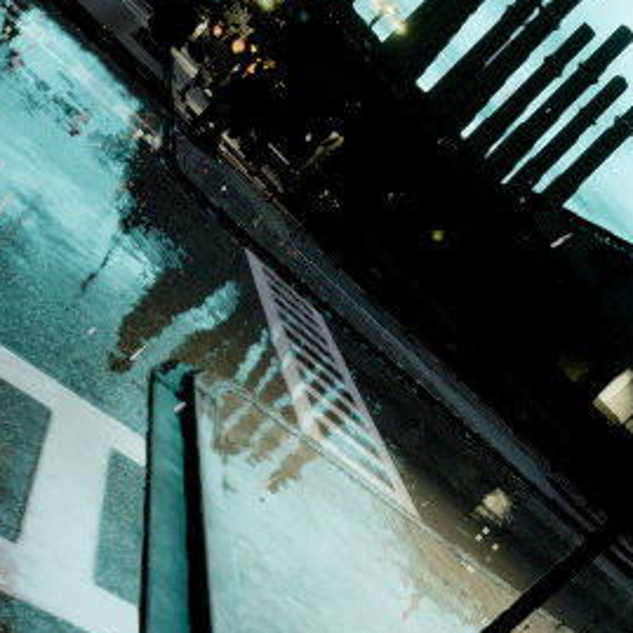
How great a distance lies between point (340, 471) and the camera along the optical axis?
34.0 ft

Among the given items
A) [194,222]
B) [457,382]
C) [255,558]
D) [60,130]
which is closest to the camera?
[255,558]

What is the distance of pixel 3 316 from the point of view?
7407mm

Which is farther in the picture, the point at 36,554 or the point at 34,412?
the point at 34,412

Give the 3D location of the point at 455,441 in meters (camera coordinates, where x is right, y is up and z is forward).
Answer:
(4.26, -3.86, 22.33)

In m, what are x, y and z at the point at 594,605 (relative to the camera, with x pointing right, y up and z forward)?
(7.33, -7.65, 18.46)

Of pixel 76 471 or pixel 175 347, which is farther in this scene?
pixel 175 347

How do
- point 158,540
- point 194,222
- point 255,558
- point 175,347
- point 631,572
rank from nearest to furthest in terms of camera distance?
1. point 158,540
2. point 255,558
3. point 175,347
4. point 194,222
5. point 631,572

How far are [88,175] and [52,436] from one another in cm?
871

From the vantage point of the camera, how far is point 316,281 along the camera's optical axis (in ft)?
79.7

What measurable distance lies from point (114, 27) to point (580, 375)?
37.7 m

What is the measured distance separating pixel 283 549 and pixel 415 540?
393cm

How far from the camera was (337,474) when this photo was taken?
1019cm

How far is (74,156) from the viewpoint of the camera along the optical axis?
14448mm

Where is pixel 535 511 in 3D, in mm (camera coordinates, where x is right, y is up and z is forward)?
(7223, -6465, 23598)

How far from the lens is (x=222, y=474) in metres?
7.37

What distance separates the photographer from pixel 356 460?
1252 cm

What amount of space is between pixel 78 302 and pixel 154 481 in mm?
3073

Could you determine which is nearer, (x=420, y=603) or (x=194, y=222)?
(x=420, y=603)

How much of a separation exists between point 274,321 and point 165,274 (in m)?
3.88

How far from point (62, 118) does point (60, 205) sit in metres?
5.43

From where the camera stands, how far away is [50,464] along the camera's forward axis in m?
5.95

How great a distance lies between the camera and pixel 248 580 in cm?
611
